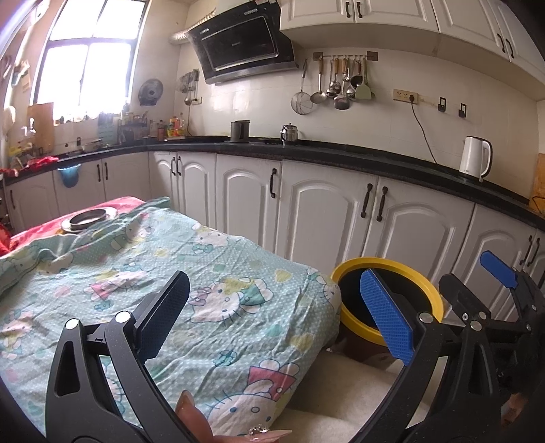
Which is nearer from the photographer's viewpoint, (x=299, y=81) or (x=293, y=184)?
(x=293, y=184)

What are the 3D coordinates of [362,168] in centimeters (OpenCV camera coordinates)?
(31.5, -16.9, 67.0)

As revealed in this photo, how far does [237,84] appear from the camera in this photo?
1.478 metres

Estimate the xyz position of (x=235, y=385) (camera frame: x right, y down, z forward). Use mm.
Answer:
(-36, 165, 155)

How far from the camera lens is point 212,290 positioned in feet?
0.965

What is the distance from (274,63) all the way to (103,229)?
1.406 meters

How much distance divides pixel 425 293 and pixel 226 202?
97.9 cm

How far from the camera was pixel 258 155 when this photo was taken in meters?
0.900

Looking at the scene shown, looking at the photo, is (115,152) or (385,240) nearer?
(385,240)

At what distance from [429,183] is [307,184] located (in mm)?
468

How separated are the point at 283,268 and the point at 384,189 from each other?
0.504 m

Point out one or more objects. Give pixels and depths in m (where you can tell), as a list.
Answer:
- white kettle (475, 162)
- black counter (340, 153)
- metal dish (89, 218)
- teal cartoon-print cloth (153, 272): 0.307 m

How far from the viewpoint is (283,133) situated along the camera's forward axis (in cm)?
122.0

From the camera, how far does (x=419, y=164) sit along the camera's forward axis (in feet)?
3.157

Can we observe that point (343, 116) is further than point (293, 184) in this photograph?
Yes

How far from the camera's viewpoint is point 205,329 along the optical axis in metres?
0.222

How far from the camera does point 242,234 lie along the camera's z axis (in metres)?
1.096

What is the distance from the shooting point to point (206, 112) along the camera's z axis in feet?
5.700
